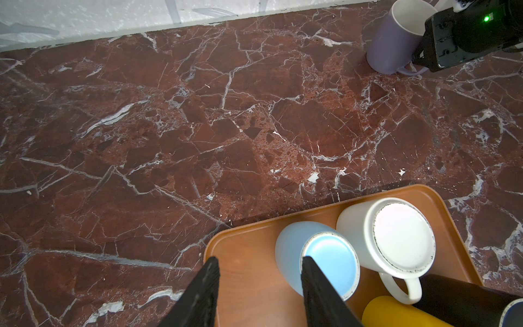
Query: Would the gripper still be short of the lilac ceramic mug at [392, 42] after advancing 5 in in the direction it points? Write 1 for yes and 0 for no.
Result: 1
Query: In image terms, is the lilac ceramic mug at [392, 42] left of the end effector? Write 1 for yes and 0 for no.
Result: 0
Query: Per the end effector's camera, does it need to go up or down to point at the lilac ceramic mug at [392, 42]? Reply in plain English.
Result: The gripper should go up.
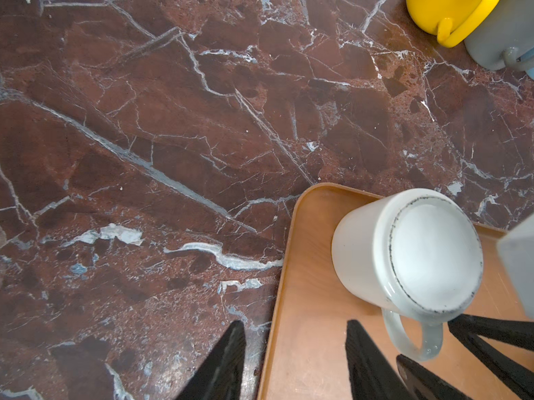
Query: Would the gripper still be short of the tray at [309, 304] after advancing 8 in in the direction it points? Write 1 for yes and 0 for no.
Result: 0
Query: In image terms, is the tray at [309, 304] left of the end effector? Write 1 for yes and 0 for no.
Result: 0
